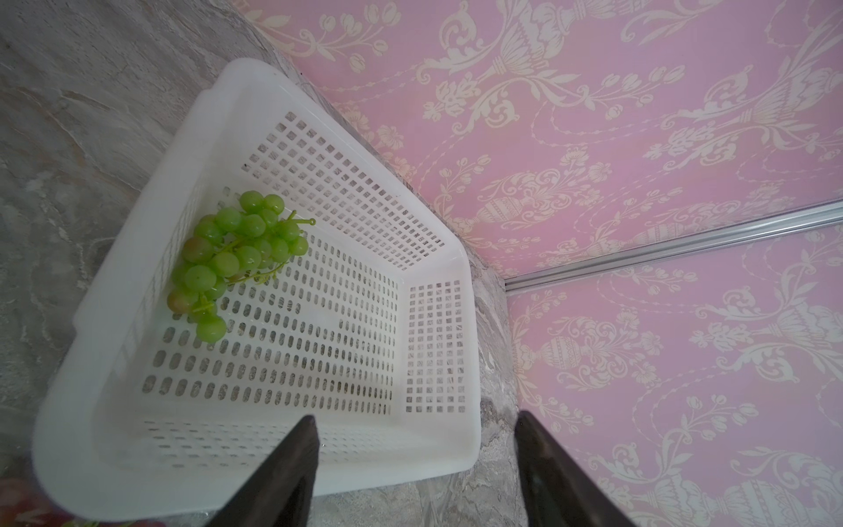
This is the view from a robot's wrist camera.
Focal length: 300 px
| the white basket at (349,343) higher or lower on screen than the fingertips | higher |
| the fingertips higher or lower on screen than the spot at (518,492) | higher |
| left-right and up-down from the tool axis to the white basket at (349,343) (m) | left 0.082 / down 0.156 |
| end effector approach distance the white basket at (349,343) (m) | 0.212 |
